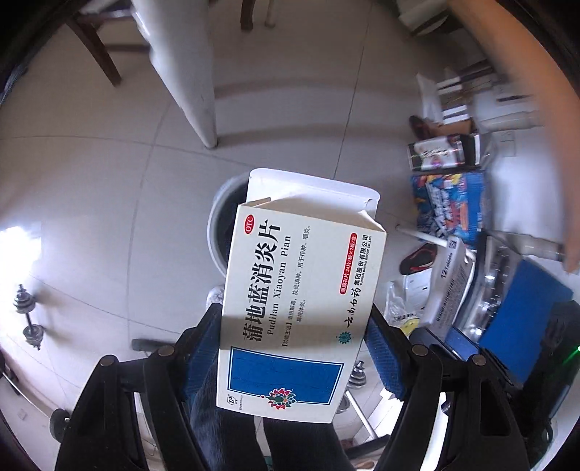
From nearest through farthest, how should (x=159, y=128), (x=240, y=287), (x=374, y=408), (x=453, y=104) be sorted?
(x=240, y=287) < (x=159, y=128) < (x=453, y=104) < (x=374, y=408)

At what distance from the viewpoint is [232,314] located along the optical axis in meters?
0.10

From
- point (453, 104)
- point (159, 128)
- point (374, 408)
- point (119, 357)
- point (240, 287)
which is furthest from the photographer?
point (374, 408)

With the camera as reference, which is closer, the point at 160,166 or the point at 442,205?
the point at 160,166

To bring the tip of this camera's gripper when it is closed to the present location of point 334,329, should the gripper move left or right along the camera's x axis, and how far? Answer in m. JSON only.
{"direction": "right", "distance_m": 0.020}

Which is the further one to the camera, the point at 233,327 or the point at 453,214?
the point at 453,214

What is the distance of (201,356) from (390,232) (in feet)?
2.79

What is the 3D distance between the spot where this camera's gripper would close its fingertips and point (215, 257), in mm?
296

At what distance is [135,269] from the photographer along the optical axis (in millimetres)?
589

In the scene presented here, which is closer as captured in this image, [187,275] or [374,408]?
[187,275]

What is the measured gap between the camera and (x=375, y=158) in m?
0.73

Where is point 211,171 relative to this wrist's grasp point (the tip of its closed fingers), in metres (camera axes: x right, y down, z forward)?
(-0.238, -0.259, 0.474)

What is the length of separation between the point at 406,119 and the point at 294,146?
0.54m

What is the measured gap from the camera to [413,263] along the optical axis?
33.55 inches

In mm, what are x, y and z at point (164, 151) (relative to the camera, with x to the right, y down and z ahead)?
(-386, -290, 552)

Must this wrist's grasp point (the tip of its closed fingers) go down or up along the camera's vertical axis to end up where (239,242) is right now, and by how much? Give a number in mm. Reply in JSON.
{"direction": "up", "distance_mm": 37}

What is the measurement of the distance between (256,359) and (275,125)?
0.69 m

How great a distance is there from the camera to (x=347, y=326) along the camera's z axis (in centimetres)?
9.7

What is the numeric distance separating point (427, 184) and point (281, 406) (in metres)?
0.88

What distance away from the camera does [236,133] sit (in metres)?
0.60

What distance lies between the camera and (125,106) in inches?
18.59

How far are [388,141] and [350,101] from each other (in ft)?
0.70

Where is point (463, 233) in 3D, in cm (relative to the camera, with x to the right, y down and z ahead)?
(59.7, -4.7, 59.9)

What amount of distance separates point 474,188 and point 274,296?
74.8 centimetres

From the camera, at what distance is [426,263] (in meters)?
0.87

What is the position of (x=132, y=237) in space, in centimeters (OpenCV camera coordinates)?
(-49.9, -3.0, 57.1)

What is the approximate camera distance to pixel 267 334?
97 millimetres
